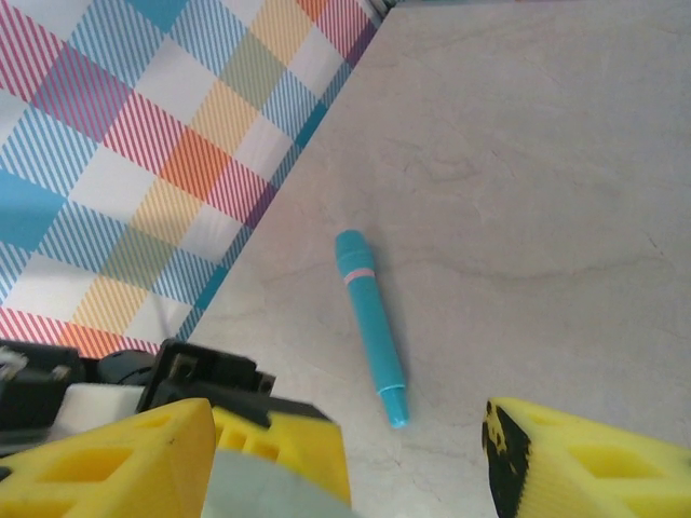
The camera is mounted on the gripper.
(1) check: width of the teal pen at (370, 324) < 2 cm?
[1] Yes
[2] No
Solution: 2
(2) Tell me how long the teal pen at (370, 324) is, end to end.
[1] 11.1 cm
[2] 50.0 cm
[3] 23.5 cm
Solution: 3
(3) Tell me the distance from the viewpoint to the teal pen at (370, 324).
[1] 21.8 cm
[2] 46.6 cm
[3] 100.0 cm
[4] 10.1 cm
Solution: 2
